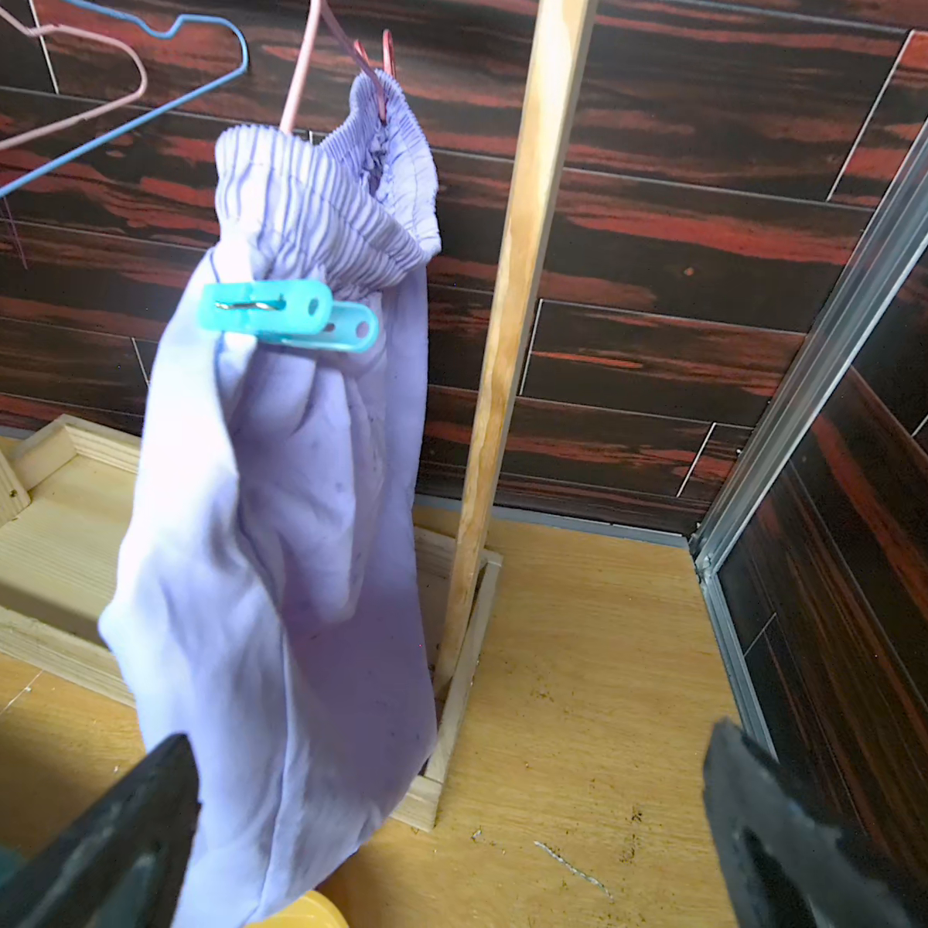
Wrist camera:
[request] Along the approach direction, how far is the light blue clothespin past the fingertips?
[reply] Around 9.2 centimeters.
[request] How far apart sideways are the gripper tips and the light blue clothespin, and in what direction?
[reply] Left by 4.4 centimeters.
[request] In this camera frame, is the light blue clothespin above or below where the gripper is pointing, i.e. should it move up or down?
[reply] Up.
